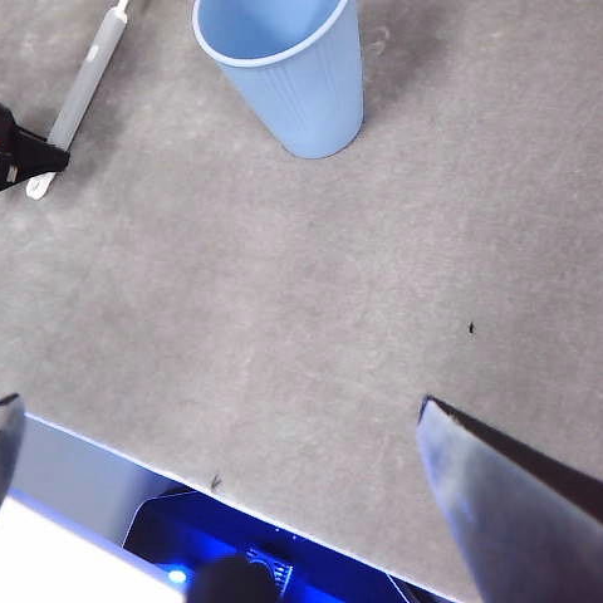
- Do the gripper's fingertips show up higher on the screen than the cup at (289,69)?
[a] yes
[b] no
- [b]
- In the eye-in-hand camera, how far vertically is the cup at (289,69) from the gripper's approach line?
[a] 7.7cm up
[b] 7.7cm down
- [a]
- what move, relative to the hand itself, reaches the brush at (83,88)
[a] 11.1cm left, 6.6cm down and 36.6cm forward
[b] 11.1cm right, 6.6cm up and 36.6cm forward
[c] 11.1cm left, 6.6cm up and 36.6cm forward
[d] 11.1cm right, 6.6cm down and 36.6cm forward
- [c]
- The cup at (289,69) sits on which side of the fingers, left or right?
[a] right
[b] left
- [a]
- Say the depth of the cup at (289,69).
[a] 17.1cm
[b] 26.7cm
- [b]
